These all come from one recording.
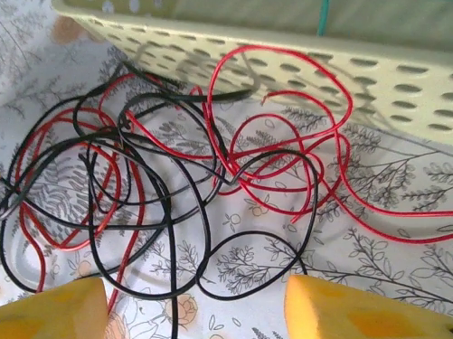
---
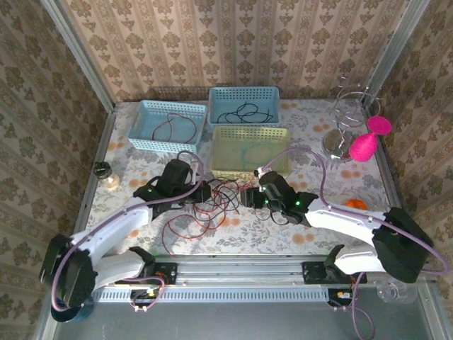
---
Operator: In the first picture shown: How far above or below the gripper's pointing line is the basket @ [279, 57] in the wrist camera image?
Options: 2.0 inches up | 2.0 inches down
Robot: 2.0 inches up
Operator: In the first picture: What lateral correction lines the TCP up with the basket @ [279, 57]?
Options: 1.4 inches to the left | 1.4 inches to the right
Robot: 1.4 inches to the right
